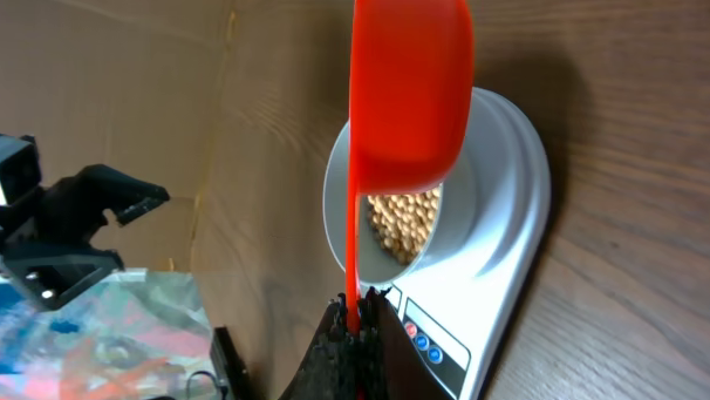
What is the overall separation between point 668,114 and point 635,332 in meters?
0.11

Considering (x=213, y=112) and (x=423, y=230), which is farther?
(x=213, y=112)

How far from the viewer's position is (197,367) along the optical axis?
1.18 metres

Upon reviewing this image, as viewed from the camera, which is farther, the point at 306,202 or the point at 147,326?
the point at 147,326

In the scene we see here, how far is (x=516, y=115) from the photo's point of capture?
0.24 m

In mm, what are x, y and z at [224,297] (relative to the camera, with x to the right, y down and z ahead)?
(-261, 194, 755)

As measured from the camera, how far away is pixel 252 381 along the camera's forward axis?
60.2cm

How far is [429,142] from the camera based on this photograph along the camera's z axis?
92mm

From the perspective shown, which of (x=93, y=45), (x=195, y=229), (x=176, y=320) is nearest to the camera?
(x=93, y=45)

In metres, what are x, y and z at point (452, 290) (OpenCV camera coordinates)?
(0.067, 0.062, 0.264)

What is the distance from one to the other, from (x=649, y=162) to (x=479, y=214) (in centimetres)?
8.9

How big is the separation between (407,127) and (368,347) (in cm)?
4.9

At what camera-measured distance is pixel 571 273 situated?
22.4 centimetres

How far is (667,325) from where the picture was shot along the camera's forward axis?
0.19m

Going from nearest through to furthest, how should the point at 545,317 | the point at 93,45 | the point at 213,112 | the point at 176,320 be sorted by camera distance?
1. the point at 545,317
2. the point at 93,45
3. the point at 213,112
4. the point at 176,320

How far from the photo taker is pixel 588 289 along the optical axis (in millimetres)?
216

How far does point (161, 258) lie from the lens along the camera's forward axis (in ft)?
3.31

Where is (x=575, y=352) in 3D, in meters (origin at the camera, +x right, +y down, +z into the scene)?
(0.126, 0.087, 0.219)

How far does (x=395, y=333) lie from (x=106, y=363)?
1.25m

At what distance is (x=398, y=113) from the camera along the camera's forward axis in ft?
0.29

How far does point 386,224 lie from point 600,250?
0.14m

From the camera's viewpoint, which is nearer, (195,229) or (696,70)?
(696,70)

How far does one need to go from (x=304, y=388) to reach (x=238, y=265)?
680mm
